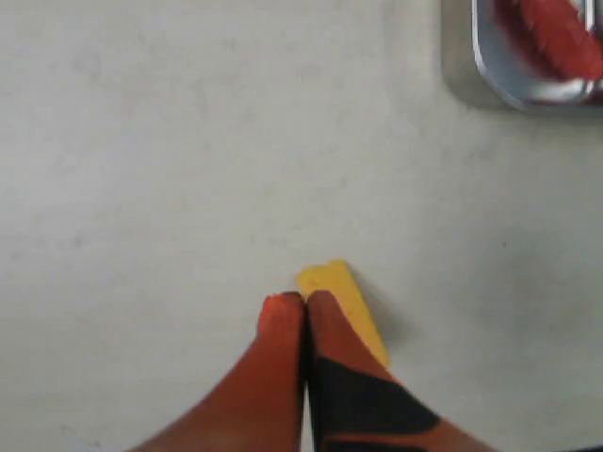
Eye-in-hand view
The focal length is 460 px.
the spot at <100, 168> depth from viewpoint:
0.27 m.
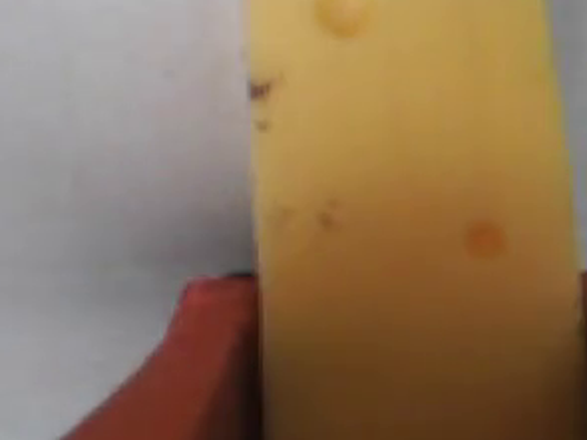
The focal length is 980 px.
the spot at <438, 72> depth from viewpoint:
0.10 m.
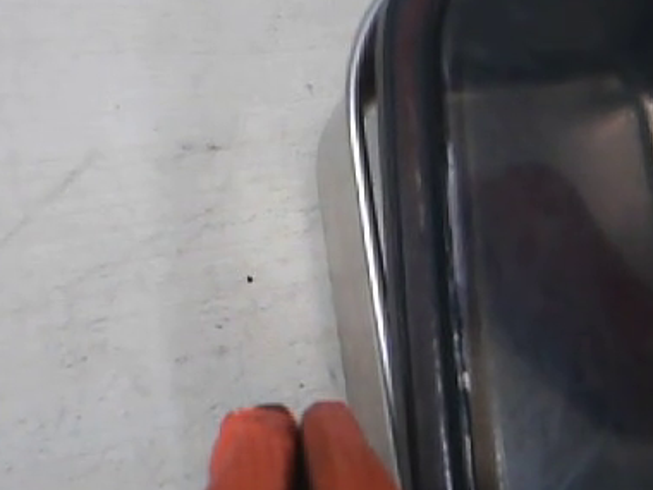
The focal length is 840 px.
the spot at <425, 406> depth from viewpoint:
0.15 m.
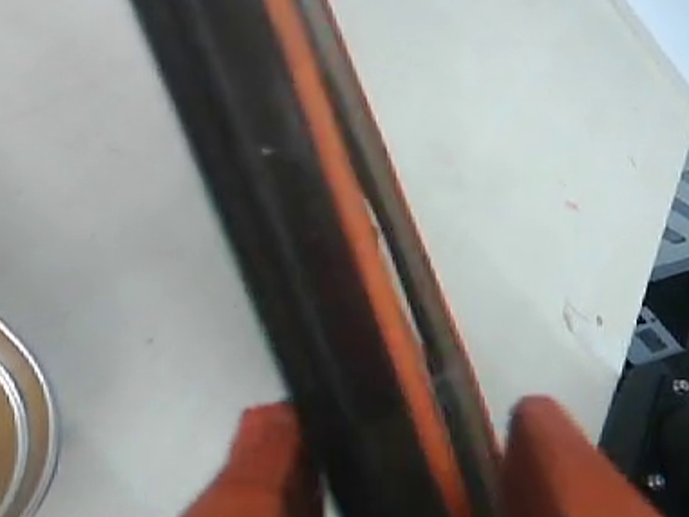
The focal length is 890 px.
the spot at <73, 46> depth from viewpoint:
0.38 m.
